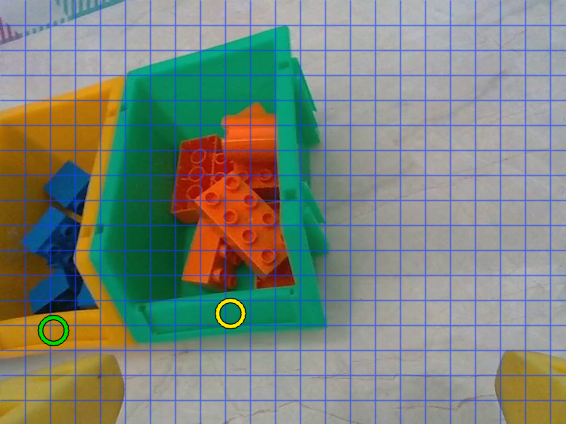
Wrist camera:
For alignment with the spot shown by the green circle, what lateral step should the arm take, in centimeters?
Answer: Left by 15.9 cm
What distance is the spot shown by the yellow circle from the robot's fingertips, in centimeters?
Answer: 12.6 cm
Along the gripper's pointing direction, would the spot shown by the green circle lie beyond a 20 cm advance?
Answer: No
